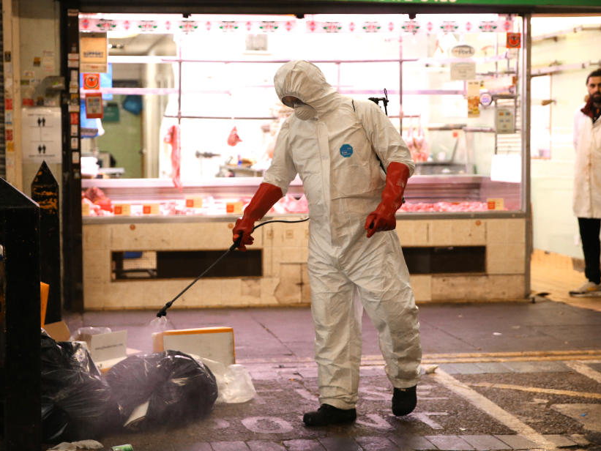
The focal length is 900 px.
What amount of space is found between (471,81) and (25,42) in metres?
4.27

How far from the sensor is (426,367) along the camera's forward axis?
607cm

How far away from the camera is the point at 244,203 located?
28.8 feet

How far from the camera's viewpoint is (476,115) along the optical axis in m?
9.19

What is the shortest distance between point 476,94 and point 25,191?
14.5 ft

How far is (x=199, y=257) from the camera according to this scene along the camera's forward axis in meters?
8.38

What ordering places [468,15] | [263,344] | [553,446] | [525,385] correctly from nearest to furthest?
1. [553,446]
2. [525,385]
3. [263,344]
4. [468,15]

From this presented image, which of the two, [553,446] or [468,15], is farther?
[468,15]

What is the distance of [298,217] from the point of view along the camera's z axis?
8.64m

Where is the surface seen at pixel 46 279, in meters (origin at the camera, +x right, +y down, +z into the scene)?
(-1.60, 0.34, 5.71)

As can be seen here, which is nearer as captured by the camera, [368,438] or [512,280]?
[368,438]

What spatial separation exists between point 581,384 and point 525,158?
3.46m

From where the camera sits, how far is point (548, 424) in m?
4.90

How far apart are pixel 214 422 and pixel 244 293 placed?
3520 mm

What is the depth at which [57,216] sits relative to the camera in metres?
5.84

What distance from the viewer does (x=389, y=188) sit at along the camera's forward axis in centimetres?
480

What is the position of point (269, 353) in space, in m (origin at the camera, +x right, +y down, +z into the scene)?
(-0.22, 0.93, 6.57)

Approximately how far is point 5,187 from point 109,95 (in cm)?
486

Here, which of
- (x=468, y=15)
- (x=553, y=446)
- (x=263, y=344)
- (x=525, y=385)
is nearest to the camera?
(x=553, y=446)

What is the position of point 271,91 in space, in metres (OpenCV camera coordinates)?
(-0.31, -1.41, 9.51)

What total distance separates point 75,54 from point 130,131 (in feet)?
16.8

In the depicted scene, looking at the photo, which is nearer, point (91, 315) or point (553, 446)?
point (553, 446)

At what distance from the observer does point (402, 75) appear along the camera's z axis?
30.1 feet
